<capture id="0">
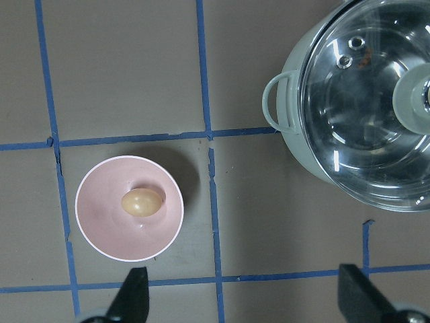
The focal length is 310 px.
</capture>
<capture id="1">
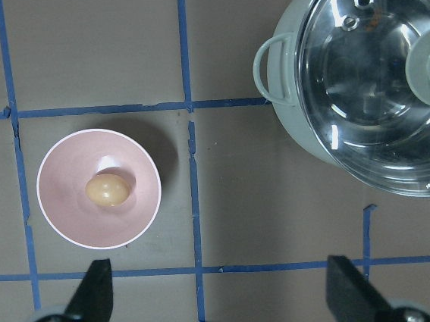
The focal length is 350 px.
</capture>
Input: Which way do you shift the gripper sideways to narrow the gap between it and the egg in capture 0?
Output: left
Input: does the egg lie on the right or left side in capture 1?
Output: left
